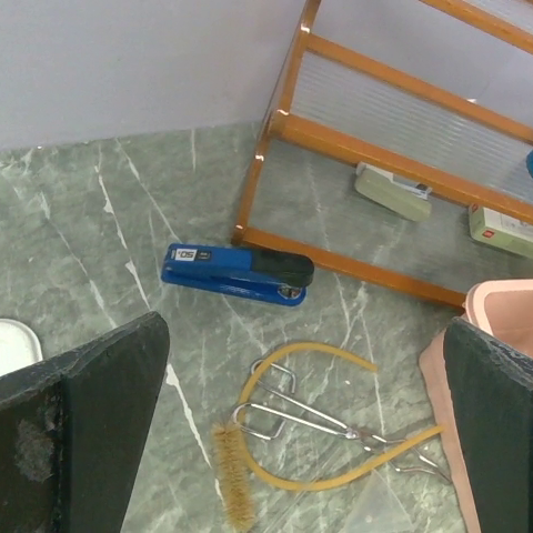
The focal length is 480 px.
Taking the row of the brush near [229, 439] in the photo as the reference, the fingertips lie above it.
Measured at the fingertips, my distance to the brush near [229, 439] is 31.3 cm.
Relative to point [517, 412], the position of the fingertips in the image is higher.
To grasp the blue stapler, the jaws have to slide left.
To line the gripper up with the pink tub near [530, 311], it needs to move 22.3 cm right.
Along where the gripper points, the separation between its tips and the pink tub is 20.8 cm.
